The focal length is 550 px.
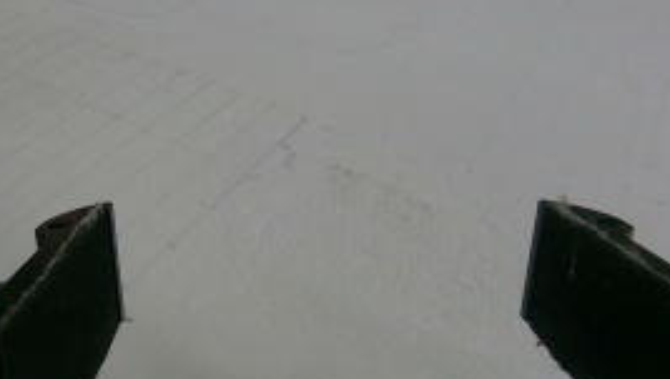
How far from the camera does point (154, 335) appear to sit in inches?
6.58

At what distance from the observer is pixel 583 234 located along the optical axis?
9.2cm

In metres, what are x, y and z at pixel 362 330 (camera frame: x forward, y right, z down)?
(0.175, 0.008, 0.045)

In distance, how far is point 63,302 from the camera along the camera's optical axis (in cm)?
7.5

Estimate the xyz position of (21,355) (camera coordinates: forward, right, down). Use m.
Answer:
(0.062, -0.039, 0.020)

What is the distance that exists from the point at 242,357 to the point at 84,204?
0.10 meters

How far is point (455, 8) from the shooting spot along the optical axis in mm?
352

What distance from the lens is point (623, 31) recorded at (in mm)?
336

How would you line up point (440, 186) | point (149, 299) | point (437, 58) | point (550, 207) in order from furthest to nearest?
point (437, 58) > point (440, 186) > point (149, 299) > point (550, 207)

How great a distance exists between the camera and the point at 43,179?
0.22 metres

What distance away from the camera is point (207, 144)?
24.0cm

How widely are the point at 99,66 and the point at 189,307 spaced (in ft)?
0.57

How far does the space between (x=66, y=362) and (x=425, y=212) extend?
16.1 centimetres

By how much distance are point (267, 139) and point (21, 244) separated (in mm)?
111

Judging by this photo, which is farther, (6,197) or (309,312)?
(6,197)

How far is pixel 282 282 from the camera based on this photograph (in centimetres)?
18.7

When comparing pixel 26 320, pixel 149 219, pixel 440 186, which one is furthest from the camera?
pixel 440 186

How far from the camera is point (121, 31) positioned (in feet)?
1.04

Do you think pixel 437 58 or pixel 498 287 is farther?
pixel 437 58

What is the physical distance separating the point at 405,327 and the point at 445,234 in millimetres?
46

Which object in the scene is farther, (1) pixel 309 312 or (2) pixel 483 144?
(2) pixel 483 144

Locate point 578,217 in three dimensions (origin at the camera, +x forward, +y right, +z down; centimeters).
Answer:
(9.5, 3.9, 0.5)

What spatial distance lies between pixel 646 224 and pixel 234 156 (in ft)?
0.53
